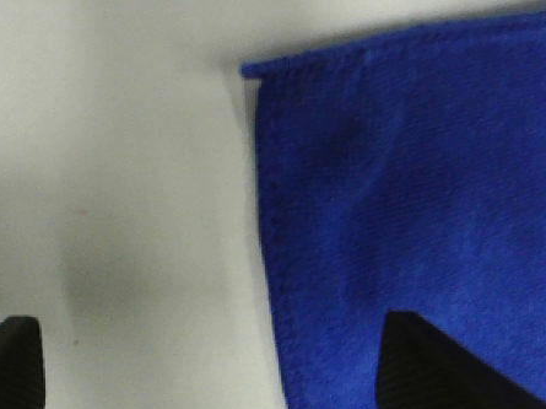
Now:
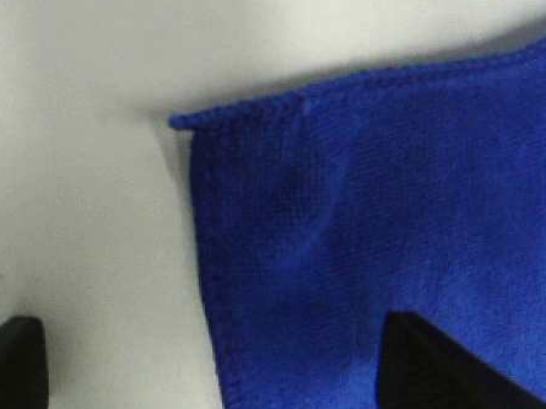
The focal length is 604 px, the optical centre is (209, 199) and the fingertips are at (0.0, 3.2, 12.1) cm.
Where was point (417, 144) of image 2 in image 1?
[470, 98]
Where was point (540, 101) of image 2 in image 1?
out of view
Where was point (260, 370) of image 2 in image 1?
[312, 308]
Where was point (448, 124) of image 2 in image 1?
[501, 79]
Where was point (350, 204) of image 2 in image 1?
[403, 155]
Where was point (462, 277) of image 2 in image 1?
[506, 229]
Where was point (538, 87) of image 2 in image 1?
out of view
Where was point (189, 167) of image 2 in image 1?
[255, 115]
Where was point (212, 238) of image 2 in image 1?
[273, 184]
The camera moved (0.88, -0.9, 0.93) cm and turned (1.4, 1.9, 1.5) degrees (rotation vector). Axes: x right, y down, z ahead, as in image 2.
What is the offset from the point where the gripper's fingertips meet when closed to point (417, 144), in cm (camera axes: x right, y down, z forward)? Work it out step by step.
In image 1: (470, 98)
Lens distortion: small
Corrected for the turn = (470, 98) rotated by (-1.4, -1.9, -1.5) degrees = (443, 108)
Shift in y = 108 - 144 = -36 px
Pixels from centre = 108 - 199 = -91 px
Depth = (focal length * move down - pixels from centre * move ahead) / shift = (604 * (-0.9) - (-91) * 0.93) / (-36) = (-543.6 - (-84.63)) / (-36) = -458.97 / (-36) = 12.7 cm
Right of the camera = (x - centre x) * depth / focal length = (417 - 209) * 12.7 / 604 = 4.4 cm
Down from the camera = (y - centre y) * depth / focal length = (144 - 199) * 12.7 / 604 = -1.2 cm
From the fingertips = (right, down, depth) - fingertips = (4.4, -1.2, 12.7) - (0.0, 3.2, 12.1) = (4.4, -4.4, 0.6) cm
Between the fingers? no
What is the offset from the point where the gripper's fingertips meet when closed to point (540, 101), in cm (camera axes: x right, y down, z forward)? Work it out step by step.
In image 1: out of view, so can't triangulate
Depth by eye ≈ 13.1 cm
Right of the camera = (x - centre x) * depth / focal length = (540 - 209) * 13.1 / 604 = 7.2 cm
Down from the camera = (y - centre y) * depth / focal length = (101 - 199) * 13.1 / 604 = -2.1 cm
From the fingertips = (right, down, depth) - fingertips = (7.2, -2.1, 13.1) - (0.0, 3.2, 12.1) = (7.2, -5.3, 1.0) cm
Between the fingers? no
